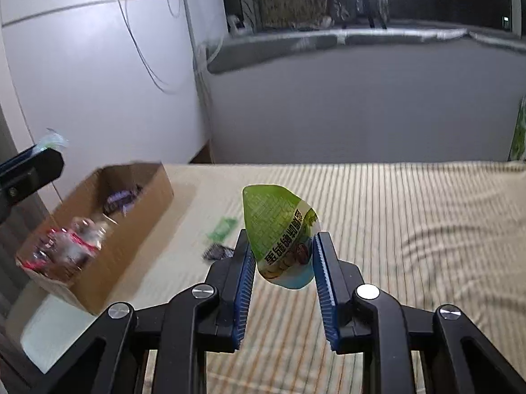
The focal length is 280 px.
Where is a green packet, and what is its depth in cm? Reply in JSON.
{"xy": [280, 224], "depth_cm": 11.3}
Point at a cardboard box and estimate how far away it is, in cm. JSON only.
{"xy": [90, 288], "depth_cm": 23.1}
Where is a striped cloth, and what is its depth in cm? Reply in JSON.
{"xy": [478, 238], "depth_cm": 27.0}
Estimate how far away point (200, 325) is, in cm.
6.5
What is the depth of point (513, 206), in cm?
29.2
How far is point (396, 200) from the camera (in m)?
0.358
